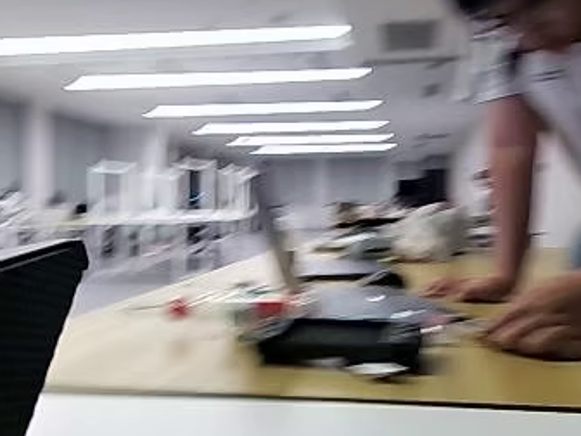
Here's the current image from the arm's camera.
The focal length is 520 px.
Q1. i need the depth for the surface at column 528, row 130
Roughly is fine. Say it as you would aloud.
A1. Ninety-two centimetres.

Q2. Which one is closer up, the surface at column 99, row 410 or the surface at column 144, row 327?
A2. The surface at column 99, row 410.

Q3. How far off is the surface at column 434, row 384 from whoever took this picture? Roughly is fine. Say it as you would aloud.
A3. Fifty centimetres.

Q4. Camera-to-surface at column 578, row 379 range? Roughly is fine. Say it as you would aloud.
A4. Fifty-one centimetres.

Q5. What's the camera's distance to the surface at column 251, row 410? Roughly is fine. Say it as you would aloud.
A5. Forty-six centimetres.

